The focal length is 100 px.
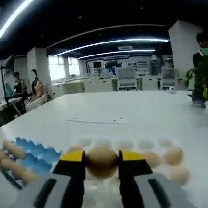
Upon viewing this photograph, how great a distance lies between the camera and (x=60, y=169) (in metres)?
0.061

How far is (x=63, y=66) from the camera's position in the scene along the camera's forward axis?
5629 mm

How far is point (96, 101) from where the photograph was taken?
2.374 ft

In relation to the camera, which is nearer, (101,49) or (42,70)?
(42,70)

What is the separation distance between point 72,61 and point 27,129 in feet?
20.190

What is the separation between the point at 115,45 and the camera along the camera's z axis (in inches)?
200.69

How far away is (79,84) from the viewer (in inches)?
149.69

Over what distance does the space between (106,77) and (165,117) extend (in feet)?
8.169

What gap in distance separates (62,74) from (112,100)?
5789 mm

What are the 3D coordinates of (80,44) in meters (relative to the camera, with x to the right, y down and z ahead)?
(-1.157, -3.024, 4.391)

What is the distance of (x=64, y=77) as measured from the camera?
556.0cm

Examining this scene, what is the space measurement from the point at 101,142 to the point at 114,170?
0.153 m

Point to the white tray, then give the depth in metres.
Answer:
(139, 143), 0.225 metres

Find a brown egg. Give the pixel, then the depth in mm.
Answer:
[101, 161], 95 mm

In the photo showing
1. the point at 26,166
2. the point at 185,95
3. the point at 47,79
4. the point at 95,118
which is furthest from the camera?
the point at 47,79

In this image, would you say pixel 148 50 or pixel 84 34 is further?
pixel 148 50

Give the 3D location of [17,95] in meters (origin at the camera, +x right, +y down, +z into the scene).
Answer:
(-1.912, -0.189, 1.624)

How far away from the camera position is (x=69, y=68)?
5.536 meters

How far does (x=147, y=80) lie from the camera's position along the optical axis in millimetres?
2274
